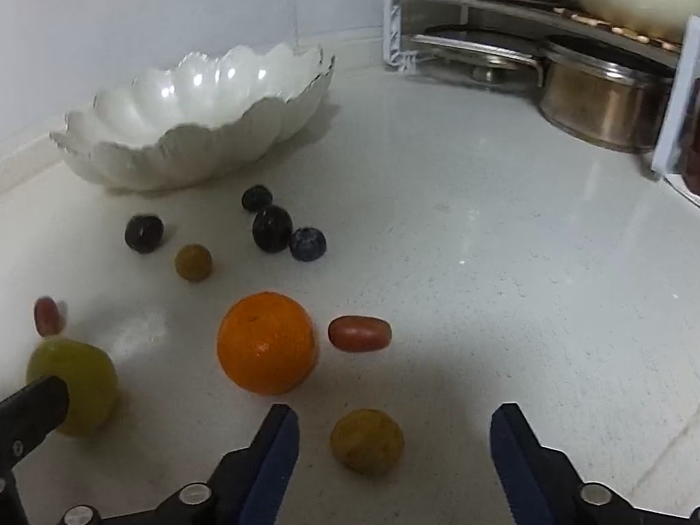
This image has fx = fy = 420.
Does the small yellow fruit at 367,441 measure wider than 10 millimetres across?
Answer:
Yes.
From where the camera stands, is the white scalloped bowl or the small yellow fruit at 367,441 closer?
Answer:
small yellow fruit
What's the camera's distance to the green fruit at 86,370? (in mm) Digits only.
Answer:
147
